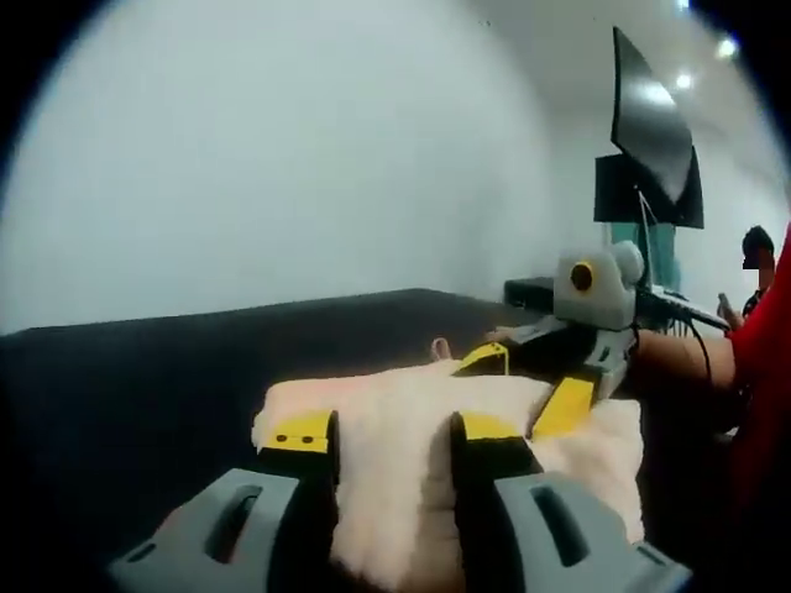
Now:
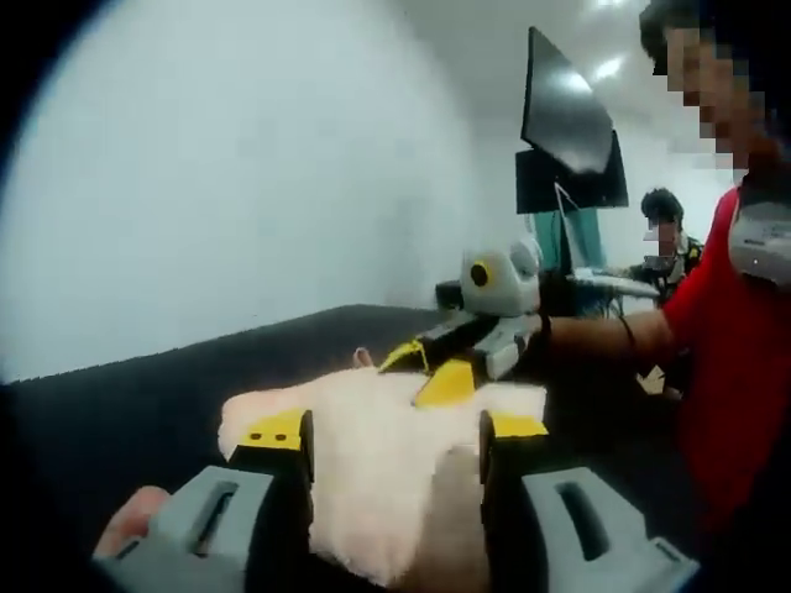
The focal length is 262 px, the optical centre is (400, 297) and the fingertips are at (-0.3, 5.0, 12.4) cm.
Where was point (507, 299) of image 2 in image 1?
[611, 310]
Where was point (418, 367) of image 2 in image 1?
[496, 371]
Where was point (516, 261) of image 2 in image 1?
[621, 269]
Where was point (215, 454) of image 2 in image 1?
[248, 442]
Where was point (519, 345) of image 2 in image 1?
[626, 363]
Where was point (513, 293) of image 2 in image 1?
[619, 305]
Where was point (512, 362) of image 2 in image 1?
[619, 381]
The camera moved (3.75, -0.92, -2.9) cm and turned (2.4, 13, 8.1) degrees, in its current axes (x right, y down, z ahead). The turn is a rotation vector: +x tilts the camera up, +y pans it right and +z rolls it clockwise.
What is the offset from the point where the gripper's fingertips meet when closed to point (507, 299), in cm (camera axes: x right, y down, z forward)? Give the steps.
In image 1: (611, 310)
Lens distortion: too large to triangulate
Depth by eye ~ 23.3 cm
Right of the camera ~ 10.1 cm
Down from the camera ~ 0.2 cm
From the fingertips = (right, down, depth) - fingertips = (10.1, 0.2, 23.3) - (-0.3, 5.0, 12.4) = (10.4, -4.8, 10.9) cm
Is that point where the fingertips would close? no
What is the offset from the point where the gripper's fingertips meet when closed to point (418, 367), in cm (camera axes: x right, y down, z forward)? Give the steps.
In image 1: (496, 371)
Lens distortion: too large to triangulate
Depth by eye ~ 24.6 cm
Right of the camera ~ 1.7 cm
Down from the camera ~ 6.8 cm
From the fingertips = (right, down, depth) - fingertips = (1.7, 6.8, 24.6) - (-0.3, 5.0, 12.4) = (2.0, 1.8, 12.2) cm
Is that point where the fingertips would close? no
